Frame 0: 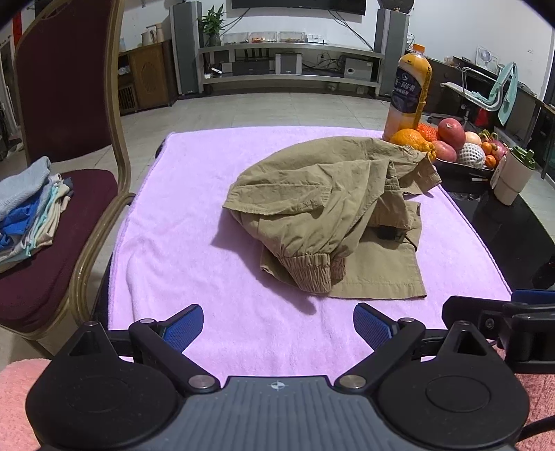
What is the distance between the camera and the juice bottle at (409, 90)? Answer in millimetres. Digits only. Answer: 458
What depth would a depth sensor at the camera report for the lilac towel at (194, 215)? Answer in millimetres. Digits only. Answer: 415
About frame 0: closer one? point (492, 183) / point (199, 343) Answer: point (199, 343)
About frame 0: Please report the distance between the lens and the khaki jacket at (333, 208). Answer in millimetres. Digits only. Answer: 296
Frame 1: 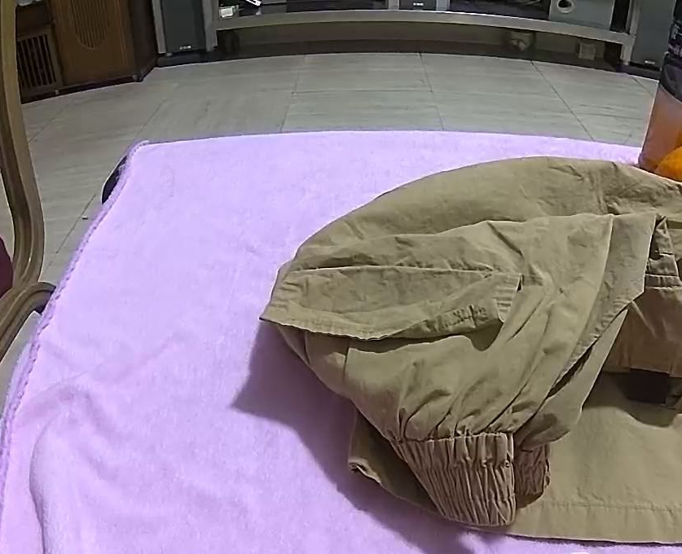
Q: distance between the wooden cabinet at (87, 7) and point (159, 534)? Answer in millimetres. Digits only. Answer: 2192
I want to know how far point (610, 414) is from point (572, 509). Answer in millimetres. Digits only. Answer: 73
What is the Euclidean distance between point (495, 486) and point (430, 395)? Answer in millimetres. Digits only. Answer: 54
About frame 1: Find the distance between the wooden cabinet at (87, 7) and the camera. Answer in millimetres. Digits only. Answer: 1956
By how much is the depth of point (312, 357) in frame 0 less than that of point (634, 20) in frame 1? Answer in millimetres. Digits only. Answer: 1831
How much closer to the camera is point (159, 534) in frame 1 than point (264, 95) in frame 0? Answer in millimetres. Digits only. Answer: 1654
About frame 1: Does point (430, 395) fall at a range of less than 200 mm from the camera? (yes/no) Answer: No
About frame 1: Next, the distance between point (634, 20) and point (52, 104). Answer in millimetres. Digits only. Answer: 2250
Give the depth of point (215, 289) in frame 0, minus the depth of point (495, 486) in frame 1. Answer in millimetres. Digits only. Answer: 66
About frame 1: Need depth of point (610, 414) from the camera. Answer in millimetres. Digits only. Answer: 341
